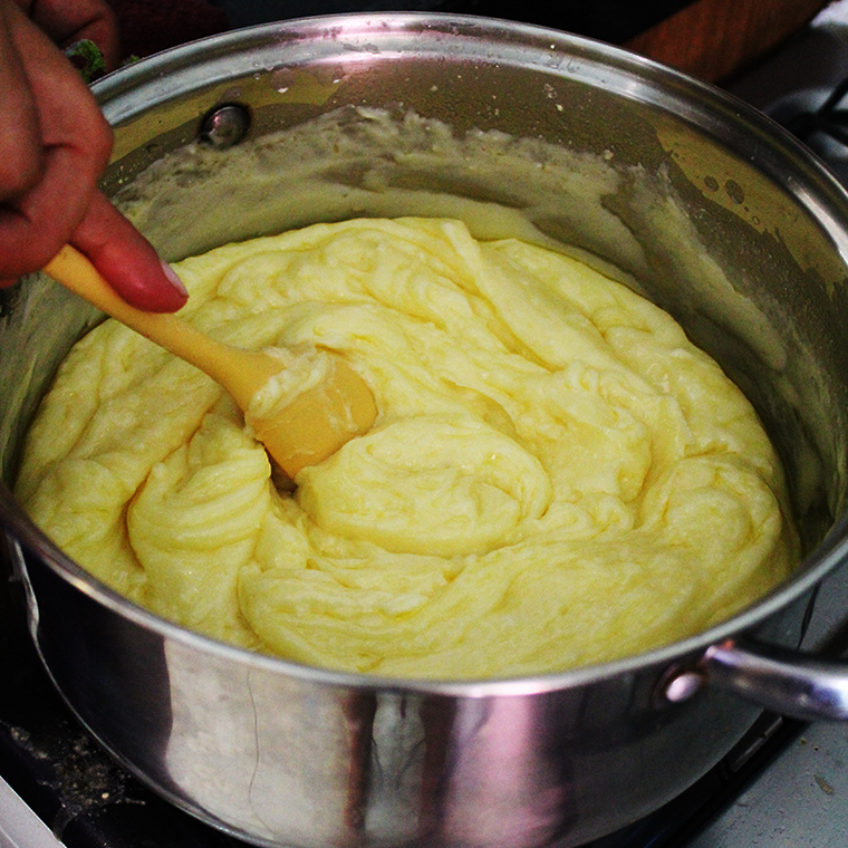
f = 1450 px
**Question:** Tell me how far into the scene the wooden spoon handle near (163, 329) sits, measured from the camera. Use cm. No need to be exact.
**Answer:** 46 cm.

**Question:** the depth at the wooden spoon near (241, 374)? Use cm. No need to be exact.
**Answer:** 49 cm.

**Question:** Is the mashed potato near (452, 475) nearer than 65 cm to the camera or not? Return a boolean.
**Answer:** True

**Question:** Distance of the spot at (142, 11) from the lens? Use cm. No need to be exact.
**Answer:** 60 cm.

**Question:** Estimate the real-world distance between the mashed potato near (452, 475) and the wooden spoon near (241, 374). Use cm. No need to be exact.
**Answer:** 8 cm.

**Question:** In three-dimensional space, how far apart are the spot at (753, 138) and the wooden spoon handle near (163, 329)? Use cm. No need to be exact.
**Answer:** 21 cm.

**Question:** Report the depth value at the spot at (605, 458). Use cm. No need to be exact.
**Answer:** 52 cm.

